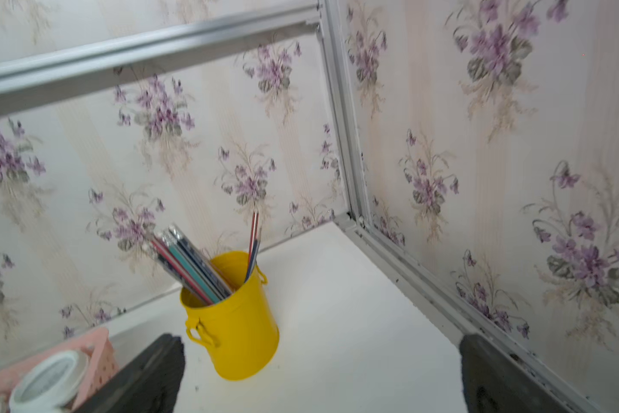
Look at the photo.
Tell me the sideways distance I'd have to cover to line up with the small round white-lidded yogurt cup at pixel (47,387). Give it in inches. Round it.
11 inches left.

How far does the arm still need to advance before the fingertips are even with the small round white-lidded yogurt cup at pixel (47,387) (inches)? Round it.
About 5 inches.

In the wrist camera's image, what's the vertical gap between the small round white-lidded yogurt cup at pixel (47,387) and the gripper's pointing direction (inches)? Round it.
9 inches down.

